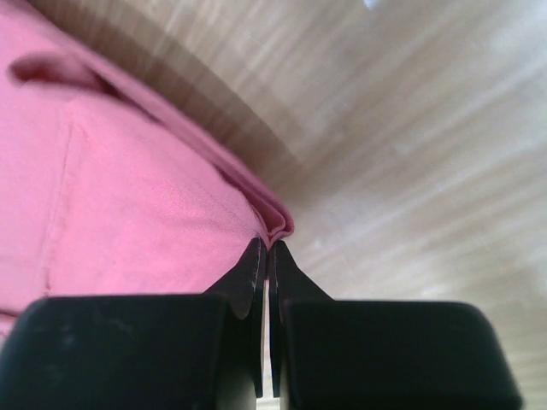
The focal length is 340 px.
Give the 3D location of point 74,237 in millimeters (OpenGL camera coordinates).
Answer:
(-163, -27, -271)

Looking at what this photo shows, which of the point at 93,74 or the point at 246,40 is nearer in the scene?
the point at 246,40

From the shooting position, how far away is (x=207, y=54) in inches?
5.96

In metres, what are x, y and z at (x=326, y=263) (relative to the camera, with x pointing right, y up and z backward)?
(0.028, -0.032, -0.183)

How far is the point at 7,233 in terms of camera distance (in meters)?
0.303

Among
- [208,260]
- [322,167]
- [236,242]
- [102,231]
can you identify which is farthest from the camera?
[102,231]

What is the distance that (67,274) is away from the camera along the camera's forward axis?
30.9cm

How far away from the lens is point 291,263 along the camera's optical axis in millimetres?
109

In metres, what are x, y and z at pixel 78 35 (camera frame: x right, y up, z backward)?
(-0.104, 0.090, -0.175)

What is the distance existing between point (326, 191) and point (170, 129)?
8.3 cm

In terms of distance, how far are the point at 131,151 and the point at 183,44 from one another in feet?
0.225

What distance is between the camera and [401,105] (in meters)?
0.129

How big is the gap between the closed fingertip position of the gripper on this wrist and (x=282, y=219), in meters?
0.019

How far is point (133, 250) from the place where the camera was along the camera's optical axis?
9.63 inches

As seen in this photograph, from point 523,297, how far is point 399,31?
12.5 cm

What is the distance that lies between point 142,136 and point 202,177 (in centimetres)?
3.9

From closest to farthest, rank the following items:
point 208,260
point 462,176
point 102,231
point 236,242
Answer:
1. point 462,176
2. point 236,242
3. point 208,260
4. point 102,231

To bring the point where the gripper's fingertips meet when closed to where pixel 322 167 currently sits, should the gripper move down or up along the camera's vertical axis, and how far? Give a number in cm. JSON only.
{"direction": "up", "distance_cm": 3.5}

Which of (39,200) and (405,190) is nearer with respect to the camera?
(405,190)

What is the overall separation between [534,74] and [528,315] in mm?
105

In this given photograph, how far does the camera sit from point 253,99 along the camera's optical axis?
153mm

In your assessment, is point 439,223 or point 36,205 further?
point 36,205

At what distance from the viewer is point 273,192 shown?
6.85 inches

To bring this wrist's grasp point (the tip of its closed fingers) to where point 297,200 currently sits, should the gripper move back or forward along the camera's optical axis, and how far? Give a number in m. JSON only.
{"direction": "forward", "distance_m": 0.021}

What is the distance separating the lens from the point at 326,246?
17.7cm

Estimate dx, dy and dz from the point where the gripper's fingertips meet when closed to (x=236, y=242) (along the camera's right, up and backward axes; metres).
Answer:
(-0.019, -0.003, -0.040)

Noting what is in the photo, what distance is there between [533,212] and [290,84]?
4.29 inches
